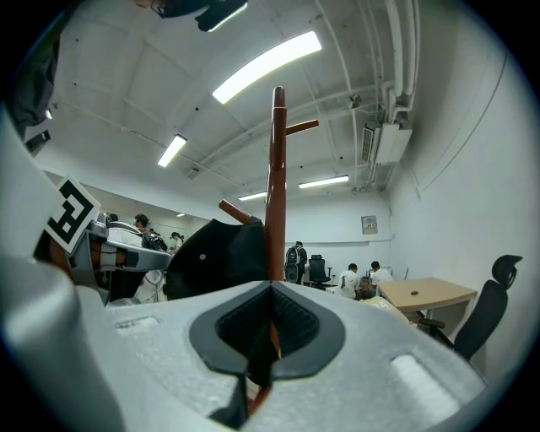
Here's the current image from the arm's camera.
Distance (point (366, 111), point (313, 185)) (m)	2.0
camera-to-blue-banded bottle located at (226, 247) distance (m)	not in the image
point (185, 151) depth value (m)	2.8
the pole located at (278, 170) camera distance (m)	0.2
